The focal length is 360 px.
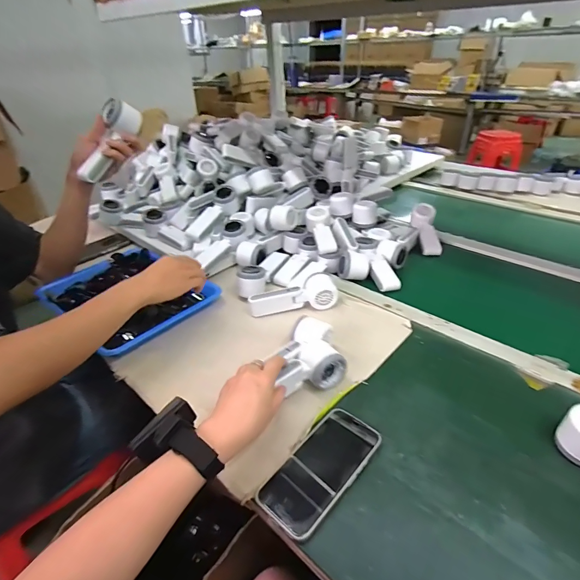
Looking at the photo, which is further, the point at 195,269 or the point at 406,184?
the point at 406,184

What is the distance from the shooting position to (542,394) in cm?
50.6

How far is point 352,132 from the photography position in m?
1.375

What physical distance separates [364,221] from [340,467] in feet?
2.114

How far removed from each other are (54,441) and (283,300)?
481 mm

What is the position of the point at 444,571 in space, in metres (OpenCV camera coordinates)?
(0.152, 0.277, 0.349)

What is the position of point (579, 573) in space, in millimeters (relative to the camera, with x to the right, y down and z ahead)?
(280, 274, 339)

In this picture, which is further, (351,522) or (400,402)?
(400,402)

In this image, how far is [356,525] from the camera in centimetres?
39.3

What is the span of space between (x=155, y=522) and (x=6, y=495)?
47.3 centimetres

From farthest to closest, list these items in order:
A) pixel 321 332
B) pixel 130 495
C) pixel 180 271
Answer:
1. pixel 180 271
2. pixel 321 332
3. pixel 130 495

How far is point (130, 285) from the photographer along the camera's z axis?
0.555 m

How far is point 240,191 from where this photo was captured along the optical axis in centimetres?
93.5

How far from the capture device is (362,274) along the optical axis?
30.49 inches

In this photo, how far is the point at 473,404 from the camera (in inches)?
19.48

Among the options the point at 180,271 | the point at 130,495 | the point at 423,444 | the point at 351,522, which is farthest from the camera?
the point at 180,271

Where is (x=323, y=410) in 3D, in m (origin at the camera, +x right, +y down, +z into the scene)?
(0.048, 0.169, 0.508)

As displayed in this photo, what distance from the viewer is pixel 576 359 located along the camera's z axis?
113.7cm

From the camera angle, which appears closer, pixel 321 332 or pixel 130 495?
pixel 130 495

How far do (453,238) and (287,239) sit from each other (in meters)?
0.431

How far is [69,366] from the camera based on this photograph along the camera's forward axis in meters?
0.479

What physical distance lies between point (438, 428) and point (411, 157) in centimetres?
125.5

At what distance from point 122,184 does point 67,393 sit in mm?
869
